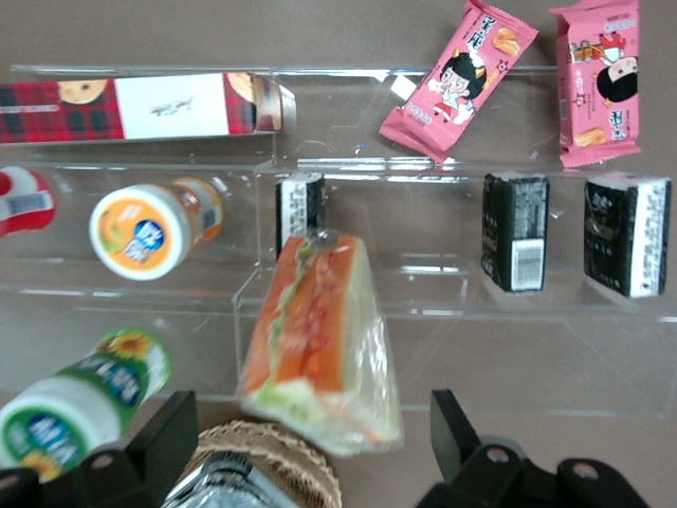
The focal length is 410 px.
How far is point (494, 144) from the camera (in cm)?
37.1
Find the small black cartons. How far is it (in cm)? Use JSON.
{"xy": [515, 232], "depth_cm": 25.3}
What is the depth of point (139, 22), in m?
0.364
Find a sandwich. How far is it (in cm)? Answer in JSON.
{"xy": [318, 343], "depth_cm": 17.4}
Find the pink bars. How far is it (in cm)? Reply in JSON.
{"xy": [457, 84], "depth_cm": 30.3}
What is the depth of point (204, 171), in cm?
37.1
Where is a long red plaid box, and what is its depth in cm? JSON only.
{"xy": [139, 106], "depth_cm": 27.4}
